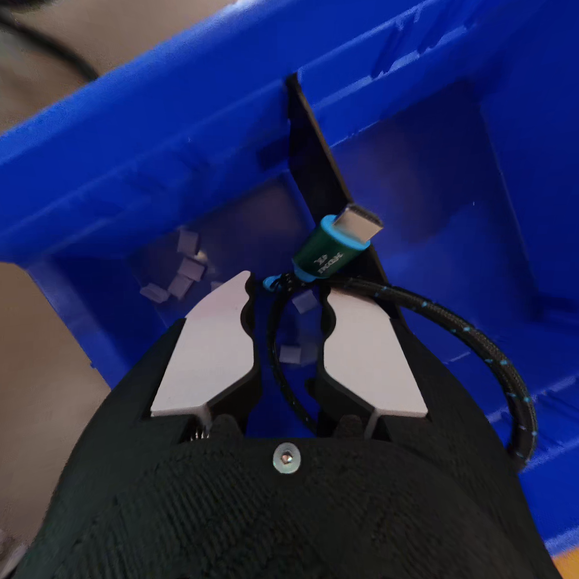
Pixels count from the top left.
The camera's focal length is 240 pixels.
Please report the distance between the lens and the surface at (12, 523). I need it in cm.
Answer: 20
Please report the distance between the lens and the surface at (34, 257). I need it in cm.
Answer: 12
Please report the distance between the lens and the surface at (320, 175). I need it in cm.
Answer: 11
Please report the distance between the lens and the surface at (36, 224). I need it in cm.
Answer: 10
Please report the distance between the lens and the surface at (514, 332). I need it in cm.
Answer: 19
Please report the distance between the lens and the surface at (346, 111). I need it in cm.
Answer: 13
